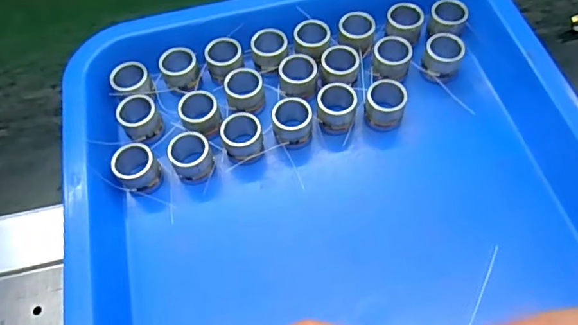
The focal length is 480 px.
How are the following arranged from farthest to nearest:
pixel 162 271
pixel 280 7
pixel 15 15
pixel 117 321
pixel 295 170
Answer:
pixel 15 15
pixel 280 7
pixel 295 170
pixel 162 271
pixel 117 321

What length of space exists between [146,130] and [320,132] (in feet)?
0.368

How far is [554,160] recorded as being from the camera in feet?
0.932

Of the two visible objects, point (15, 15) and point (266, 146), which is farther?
point (15, 15)

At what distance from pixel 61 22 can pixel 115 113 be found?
0.513 feet

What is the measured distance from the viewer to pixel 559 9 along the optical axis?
374mm

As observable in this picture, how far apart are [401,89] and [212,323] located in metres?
0.179

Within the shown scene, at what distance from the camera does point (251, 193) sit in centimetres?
29.7

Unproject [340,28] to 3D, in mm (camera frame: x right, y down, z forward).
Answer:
(36, -93, 331)

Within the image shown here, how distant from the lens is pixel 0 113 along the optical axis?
348mm

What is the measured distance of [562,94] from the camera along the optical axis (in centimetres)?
28.3

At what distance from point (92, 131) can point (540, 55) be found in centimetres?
27.9

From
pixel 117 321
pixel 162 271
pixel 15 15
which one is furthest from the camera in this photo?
pixel 15 15

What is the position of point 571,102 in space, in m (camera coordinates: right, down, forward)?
(0.166, -0.035, 0.280)

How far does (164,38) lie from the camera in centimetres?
32.6

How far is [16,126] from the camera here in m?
0.342

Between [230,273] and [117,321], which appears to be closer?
[117,321]

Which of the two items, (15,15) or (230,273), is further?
(15,15)

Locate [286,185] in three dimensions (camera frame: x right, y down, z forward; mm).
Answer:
(-2, 14, 297)

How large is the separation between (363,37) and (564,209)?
166mm

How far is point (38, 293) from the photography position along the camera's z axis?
0.894 feet

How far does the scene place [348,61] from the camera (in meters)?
0.318

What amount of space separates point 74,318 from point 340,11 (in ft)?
0.820
